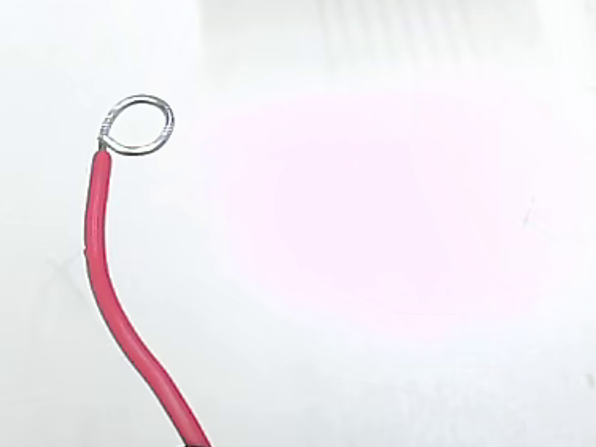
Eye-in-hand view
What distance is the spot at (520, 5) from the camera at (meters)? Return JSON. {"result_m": 0.386}
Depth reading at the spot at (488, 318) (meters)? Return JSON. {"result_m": 0.329}
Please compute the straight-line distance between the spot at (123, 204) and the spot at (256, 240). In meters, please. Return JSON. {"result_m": 0.043}
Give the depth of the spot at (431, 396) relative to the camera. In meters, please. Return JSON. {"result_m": 0.316}
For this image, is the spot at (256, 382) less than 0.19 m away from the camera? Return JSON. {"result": false}
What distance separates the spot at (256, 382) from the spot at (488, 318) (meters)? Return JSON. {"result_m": 0.073}
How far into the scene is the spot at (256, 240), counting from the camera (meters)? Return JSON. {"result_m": 0.336}
